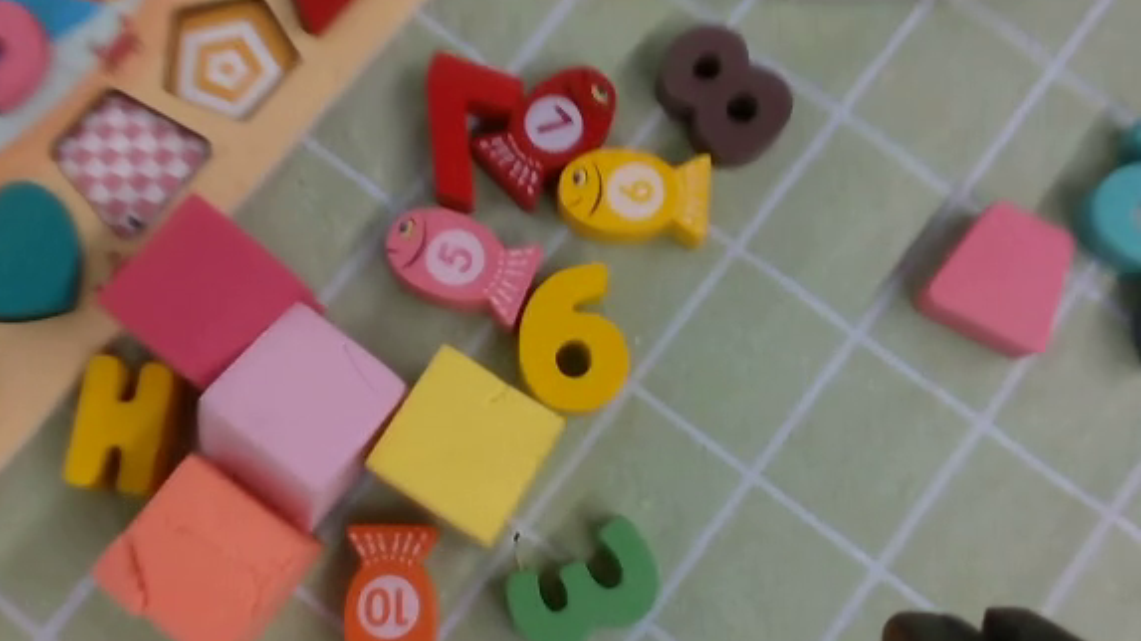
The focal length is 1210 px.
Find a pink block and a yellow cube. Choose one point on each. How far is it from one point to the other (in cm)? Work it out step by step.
Pink block: pixel (1000, 273), depth ≈ 32.0 cm
Yellow cube: pixel (466, 446), depth ≈ 28.6 cm
Difference across the image ≈ 14.6 cm
Depth difference = 32.0 − 28.6 = 3.4 cm
Distance = √(difference across the image² + depth difference²) = √(14.6² + 3.4²) = 15.0 cm
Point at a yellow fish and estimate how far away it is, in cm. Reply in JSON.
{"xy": [634, 196], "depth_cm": 31.9}
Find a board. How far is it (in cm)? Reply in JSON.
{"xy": [68, 2], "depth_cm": 33.4}
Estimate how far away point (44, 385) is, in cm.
31.2
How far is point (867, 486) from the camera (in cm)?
31.6
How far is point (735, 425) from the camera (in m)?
0.318
